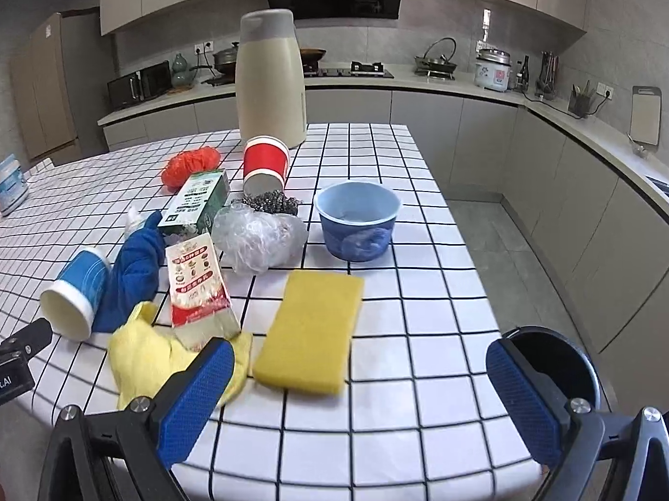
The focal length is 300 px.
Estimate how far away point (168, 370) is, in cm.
16.0
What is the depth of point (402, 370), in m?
0.209
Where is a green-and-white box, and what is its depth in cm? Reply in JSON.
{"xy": [196, 201], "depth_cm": 31.5}
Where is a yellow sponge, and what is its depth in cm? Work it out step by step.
Pixel: (311, 337)
Edges: (271, 322), (351, 339)
Size in the image = √((351 - 271)² + (339 - 322)²) = 82 px
Actual size ≈ 6.0 cm
Distance = focal length × actual size / size in the image = 300 × 6.0 / 82 = 22.0 cm
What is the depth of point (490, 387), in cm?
19.5
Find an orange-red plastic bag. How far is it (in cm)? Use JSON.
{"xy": [191, 167], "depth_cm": 39.0}
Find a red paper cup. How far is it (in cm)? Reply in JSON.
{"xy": [265, 167], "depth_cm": 34.6}
